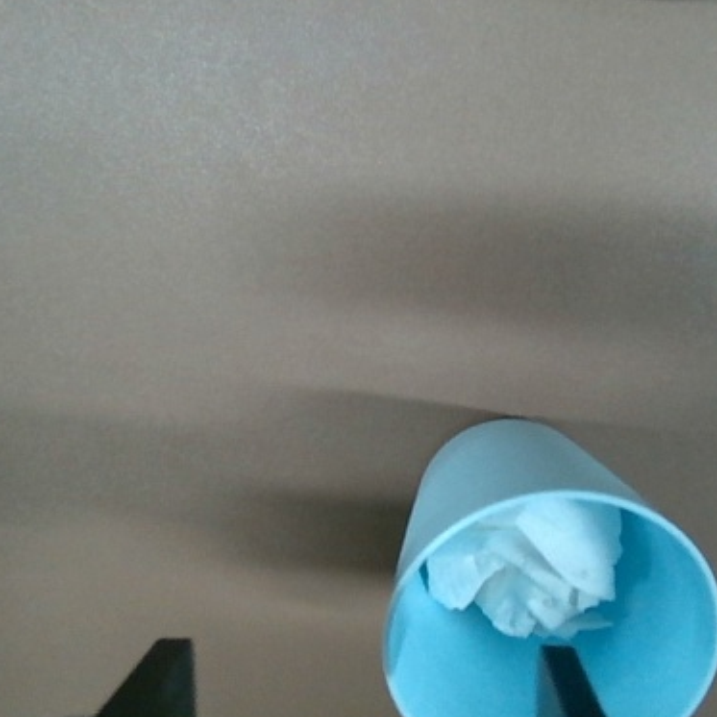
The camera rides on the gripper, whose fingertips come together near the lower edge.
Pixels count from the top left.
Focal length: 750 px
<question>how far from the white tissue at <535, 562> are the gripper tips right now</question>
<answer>About 0.063 meters.</answer>
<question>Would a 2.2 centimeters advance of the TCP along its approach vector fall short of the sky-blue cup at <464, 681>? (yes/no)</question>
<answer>Yes.</answer>
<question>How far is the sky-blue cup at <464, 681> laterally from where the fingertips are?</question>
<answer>Right: 0.024 meters.</answer>
